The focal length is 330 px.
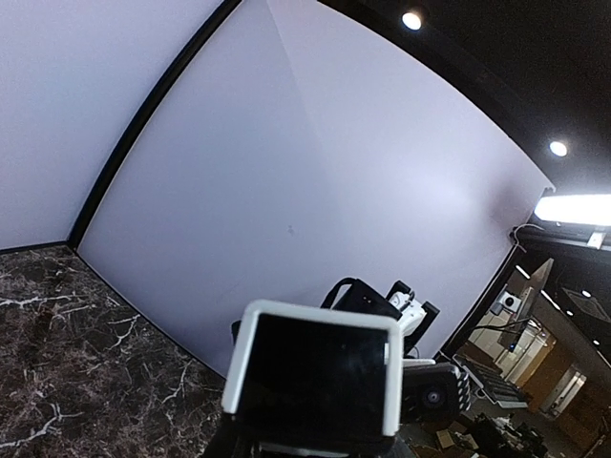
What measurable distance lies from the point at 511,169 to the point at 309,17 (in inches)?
26.07

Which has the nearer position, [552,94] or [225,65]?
[225,65]

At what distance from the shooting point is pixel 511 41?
64.60 inches

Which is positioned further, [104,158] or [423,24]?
[423,24]

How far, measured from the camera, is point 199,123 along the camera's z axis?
0.781 metres

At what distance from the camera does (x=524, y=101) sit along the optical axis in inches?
79.01

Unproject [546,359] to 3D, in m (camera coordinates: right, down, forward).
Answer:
(4.422, 2.289, 4.332)

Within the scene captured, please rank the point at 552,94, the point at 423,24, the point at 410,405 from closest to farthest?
the point at 410,405, the point at 552,94, the point at 423,24

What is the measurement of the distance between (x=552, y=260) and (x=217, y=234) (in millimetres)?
804

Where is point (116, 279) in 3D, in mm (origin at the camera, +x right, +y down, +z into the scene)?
(-508, 137, 820)

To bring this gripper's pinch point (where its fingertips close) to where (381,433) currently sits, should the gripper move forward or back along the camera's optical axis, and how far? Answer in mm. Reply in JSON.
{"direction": "back", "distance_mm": 41}

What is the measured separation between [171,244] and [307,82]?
535mm

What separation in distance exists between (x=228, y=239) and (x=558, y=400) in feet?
21.015

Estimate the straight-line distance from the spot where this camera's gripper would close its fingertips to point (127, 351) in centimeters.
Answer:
65.1

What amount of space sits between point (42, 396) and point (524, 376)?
6.459 meters

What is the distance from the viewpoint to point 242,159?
77.8 centimetres

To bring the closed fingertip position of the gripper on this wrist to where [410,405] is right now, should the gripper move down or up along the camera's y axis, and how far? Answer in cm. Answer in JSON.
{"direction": "down", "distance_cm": 5.8}

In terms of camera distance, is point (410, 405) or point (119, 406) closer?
point (410, 405)

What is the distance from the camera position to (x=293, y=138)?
76.6 centimetres

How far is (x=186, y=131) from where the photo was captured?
78.5 centimetres

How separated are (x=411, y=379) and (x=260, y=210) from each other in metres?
0.635

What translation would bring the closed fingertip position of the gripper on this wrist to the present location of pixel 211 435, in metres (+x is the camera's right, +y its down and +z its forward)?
(-0.170, 0.344, 0.442)

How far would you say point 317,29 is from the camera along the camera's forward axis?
0.741 m

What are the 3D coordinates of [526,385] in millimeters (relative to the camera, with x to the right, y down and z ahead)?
(4046, 2750, 4351)

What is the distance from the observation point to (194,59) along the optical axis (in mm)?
774

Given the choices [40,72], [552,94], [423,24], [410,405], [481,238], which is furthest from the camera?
[423,24]

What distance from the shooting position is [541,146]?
86.42 inches
